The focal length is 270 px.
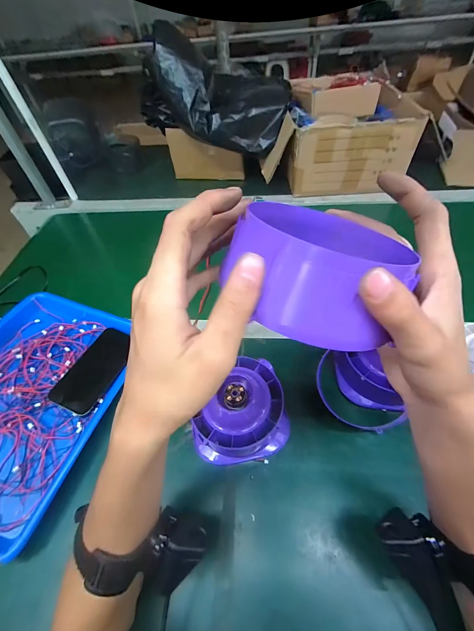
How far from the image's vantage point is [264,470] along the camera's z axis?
0.36m

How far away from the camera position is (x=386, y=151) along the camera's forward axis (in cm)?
66.2

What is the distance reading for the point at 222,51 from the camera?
5.907 ft

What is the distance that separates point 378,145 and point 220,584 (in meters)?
0.86

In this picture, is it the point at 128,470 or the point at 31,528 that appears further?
the point at 31,528

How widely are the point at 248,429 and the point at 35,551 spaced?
301 millimetres

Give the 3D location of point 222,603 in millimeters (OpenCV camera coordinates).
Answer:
(-16, 306, 291)

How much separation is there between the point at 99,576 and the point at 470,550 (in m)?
0.28

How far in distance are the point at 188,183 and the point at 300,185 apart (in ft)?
1.19

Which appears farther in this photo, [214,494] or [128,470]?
[214,494]

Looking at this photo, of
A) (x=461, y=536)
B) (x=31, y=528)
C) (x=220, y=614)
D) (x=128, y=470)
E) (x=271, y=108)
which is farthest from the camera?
(x=271, y=108)

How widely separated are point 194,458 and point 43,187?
853 mm

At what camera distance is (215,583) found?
302mm

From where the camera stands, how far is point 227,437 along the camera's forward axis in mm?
346

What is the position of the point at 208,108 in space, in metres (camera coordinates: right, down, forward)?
(-0.067, -0.487, 0.645)

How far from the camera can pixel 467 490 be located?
18.9cm

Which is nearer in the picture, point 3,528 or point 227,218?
point 227,218

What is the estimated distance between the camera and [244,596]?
0.29 m

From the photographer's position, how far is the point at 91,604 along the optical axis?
221mm

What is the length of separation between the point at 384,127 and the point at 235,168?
38.0 centimetres

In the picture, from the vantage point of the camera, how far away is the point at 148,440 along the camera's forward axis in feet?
0.54

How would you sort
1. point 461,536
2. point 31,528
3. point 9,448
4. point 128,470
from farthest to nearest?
point 9,448, point 31,528, point 461,536, point 128,470

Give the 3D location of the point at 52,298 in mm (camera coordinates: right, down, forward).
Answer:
(-356, -33, 529)
